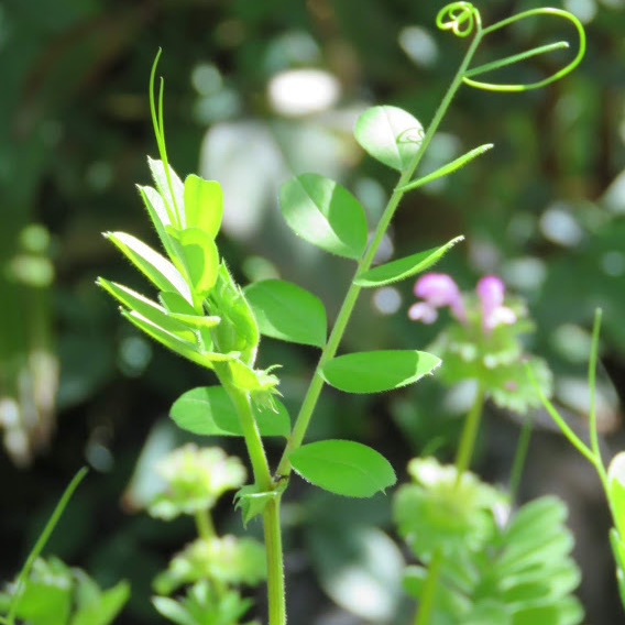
| camera range to the curled tendril at <528, 53> | 9 inches |
| nearer the camera, the purple flower at <436, 298> or the thin green branch at <366, 262> | the thin green branch |
| excess range of pixel <429, 513> relative to the green leaflet at <377, 370> | 3 inches |
| estimated depth of pixel <373, 276> | 10 inches |
